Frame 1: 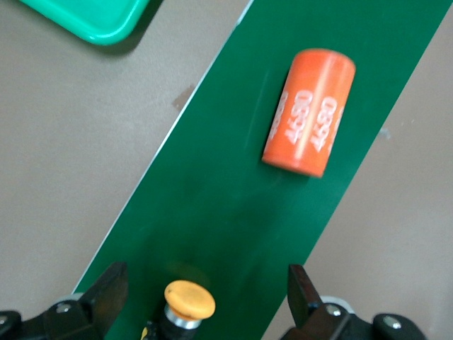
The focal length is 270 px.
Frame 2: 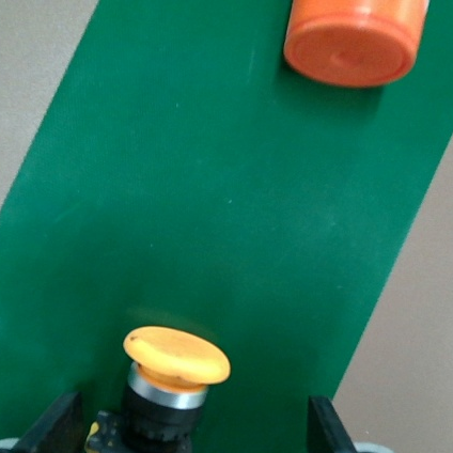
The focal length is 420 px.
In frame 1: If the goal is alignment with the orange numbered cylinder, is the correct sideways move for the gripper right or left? right
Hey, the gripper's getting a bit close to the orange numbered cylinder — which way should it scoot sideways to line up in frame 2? right
